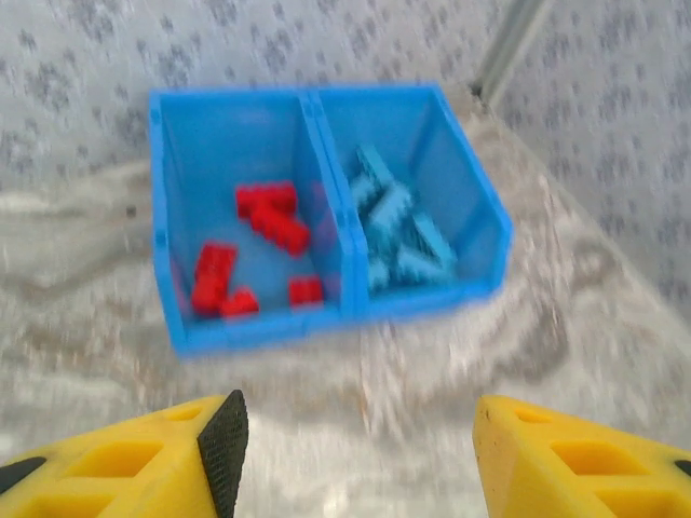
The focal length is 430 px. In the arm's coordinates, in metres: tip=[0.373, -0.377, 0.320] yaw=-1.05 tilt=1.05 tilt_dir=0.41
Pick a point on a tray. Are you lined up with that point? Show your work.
Tray: pixel (270, 329)
Where the gripper would land if lowered straight down: (287, 509)
Error right in the image ~ -0.027 m
Error up in the image ~ 0.127 m
Image right, in the arm's axes = (cos(yaw), sin(yaw)) = (cos(-1.05), sin(-1.05)) = (0.498, -0.867)
Image up, in the arm's axes = (-sin(yaw), cos(yaw)) = (0.867, 0.498)
Move = error right * image right + error up * image up = -0.027 * (0.498, -0.867) + 0.127 * (0.867, 0.498) = (0.097, 0.087) m
New position = tip + move = (0.373, -0.377) + (0.097, 0.087) = (0.470, -0.290) m
Length of the move = sqrt(0.097**2 + 0.087**2) = 0.130 m
Lined up (within 0.02 m)? 0.130 >= 0.02, so no
